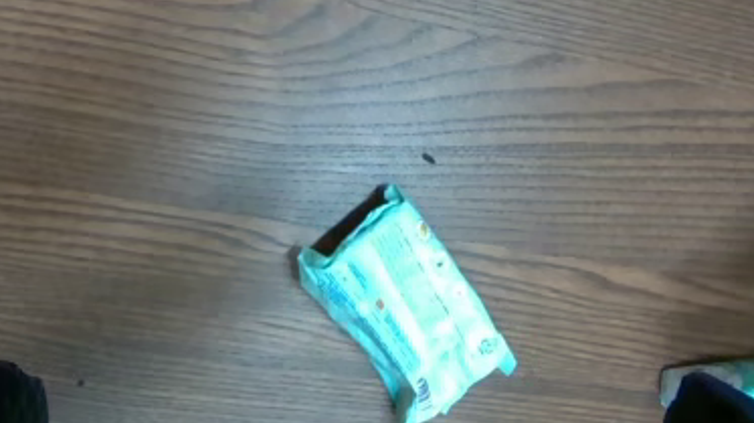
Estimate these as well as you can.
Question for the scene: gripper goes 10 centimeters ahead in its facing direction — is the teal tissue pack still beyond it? yes
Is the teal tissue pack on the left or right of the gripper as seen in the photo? The teal tissue pack? right.
